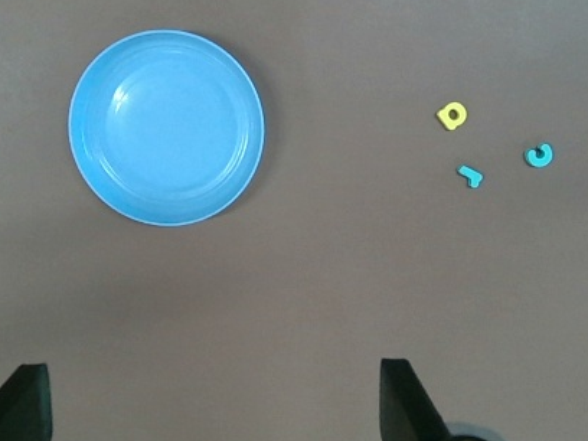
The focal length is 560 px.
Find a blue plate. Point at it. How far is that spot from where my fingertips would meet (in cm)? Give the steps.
Where the fingertips would meet: at (218, 374), depth ≈ 16.4 cm
Blue plate: at (167, 124), depth ≈ 57.9 cm
Forward = object depth - fingertip depth = 57.9 - 16.4 = 41.5 cm
Right of the fingertips ≈ -7.9 cm
Down from the fingertips ≈ -10.2 cm
Straight-line distance = √(forward² + right² + down²) = √(41.5² + (-7.9)² + (-10.2)²) = 43.5 cm
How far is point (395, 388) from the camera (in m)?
0.133
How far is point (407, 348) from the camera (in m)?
0.613
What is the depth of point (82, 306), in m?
0.617
